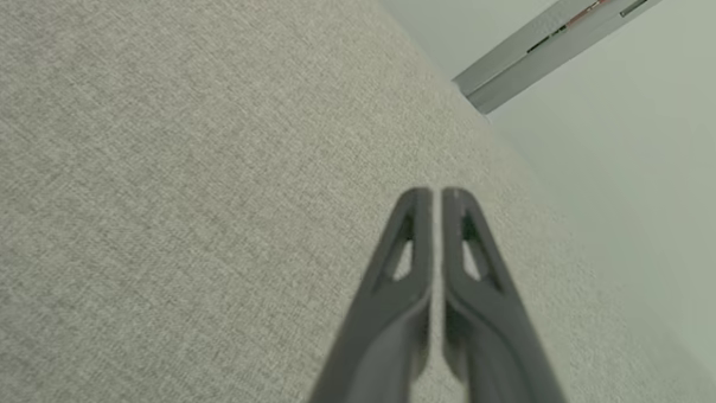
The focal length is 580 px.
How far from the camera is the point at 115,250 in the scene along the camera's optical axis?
0.19 metres

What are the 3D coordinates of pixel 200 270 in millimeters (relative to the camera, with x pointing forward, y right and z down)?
(206, -53, 24)

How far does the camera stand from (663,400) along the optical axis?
41.9 centimetres

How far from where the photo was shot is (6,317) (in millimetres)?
163

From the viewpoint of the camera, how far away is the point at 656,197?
0.81 meters

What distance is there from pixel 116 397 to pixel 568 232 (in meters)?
0.37

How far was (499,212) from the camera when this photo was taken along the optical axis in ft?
1.24

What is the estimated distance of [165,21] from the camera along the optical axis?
250 millimetres

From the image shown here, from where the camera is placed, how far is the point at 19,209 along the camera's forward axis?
0.18m

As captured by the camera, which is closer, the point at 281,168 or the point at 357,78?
the point at 281,168

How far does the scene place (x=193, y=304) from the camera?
7.83 inches

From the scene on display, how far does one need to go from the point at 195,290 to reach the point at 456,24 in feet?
2.03

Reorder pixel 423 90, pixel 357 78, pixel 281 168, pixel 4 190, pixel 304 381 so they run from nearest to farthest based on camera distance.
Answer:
pixel 4 190 → pixel 304 381 → pixel 281 168 → pixel 357 78 → pixel 423 90

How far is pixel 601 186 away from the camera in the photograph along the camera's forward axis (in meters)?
0.83

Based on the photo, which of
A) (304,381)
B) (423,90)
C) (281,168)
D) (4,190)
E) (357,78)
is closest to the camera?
(4,190)

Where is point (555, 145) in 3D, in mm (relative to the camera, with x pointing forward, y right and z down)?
(805, 284, -81)

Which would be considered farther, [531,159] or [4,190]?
[531,159]

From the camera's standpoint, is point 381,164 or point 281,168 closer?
point 281,168

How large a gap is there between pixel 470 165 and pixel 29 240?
27.0 cm

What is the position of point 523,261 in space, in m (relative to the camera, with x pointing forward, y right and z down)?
(0.364, 0.106, 0.038)

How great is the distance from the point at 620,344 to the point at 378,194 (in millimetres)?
244

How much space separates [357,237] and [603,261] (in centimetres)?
31.3

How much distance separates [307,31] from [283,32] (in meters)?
0.02
